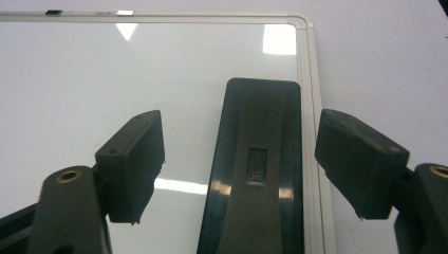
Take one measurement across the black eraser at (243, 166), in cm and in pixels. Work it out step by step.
Real size ≈ 5.1 cm
Opposite edges: (212, 166), (301, 166)
Apparent size = 301 − 212 = 89 px
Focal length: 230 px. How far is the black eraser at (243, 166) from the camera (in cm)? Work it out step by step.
Distance from the camera = focal length × real size ÷ apparent size = 230 × 5.1 ÷ 89 = 13.2 cm
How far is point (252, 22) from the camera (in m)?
0.239
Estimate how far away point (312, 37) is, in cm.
22.1
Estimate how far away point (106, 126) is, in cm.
19.1
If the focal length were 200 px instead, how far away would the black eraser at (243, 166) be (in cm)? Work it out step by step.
Distance from the camera = focal length × real size ÷ apparent size = 200 × 5.1 ÷ 89 = 11.5 cm
